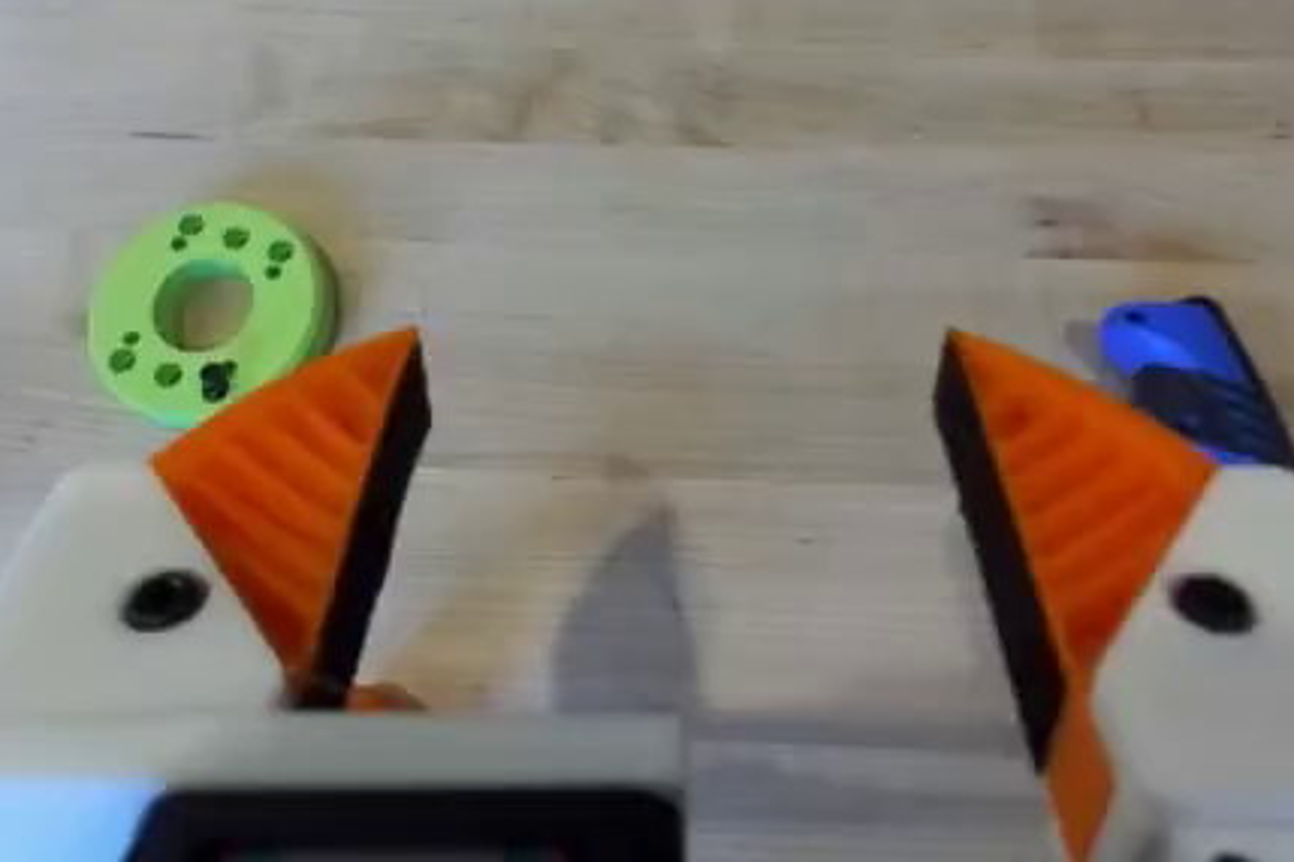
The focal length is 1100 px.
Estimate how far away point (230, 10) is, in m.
0.489
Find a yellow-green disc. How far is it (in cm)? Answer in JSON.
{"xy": [221, 239], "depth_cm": 42.7}
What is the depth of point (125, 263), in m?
0.425
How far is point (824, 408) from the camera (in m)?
0.415
